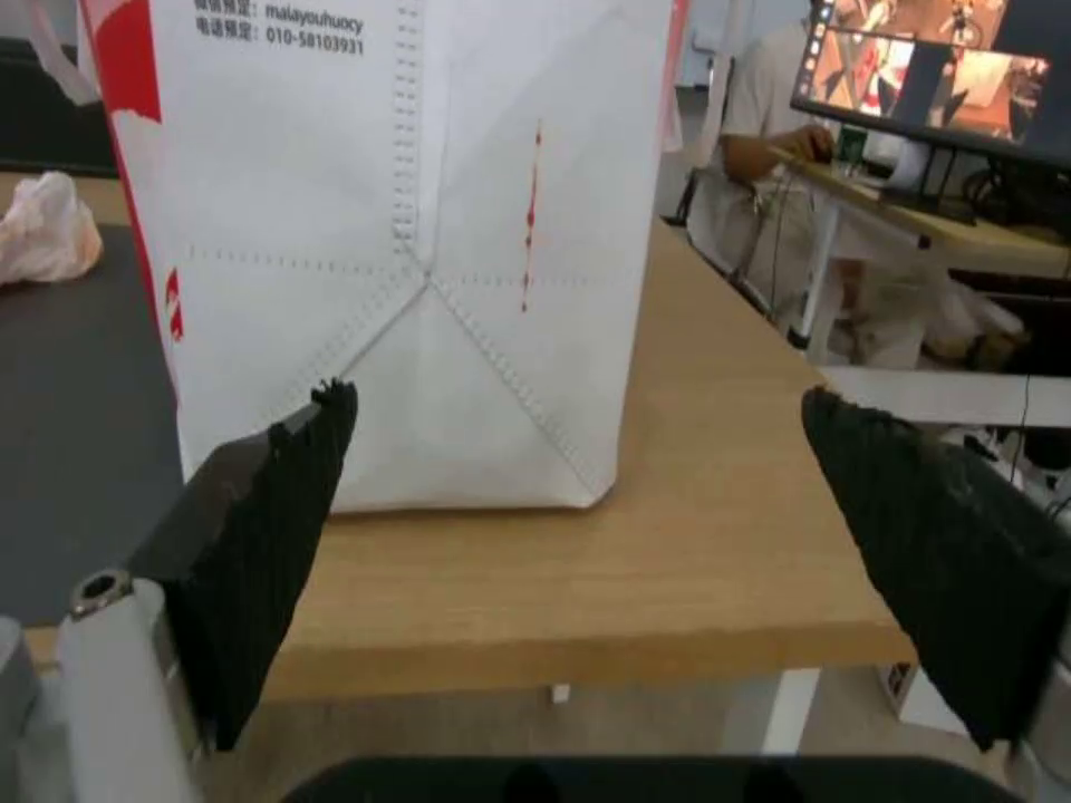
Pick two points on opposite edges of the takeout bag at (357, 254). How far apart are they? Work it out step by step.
True span ≈ 21.1 cm
Edges: (144, 254), (645, 254)
Apparent span = 645 − 144 = 501 px
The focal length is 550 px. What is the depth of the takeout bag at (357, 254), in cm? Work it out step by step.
Distance from the camera = focal length × true span ÷ apparent span = 550 × 21.1 ÷ 501 = 23.2 cm
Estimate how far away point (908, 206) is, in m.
1.09
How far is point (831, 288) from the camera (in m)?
1.43
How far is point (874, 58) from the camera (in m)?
1.12
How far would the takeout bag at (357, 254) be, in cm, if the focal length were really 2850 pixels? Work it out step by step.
Distance from the camera = focal length × true span ÷ apparent span = 2850 × 21.1 ÷ 501 = 120.0 cm
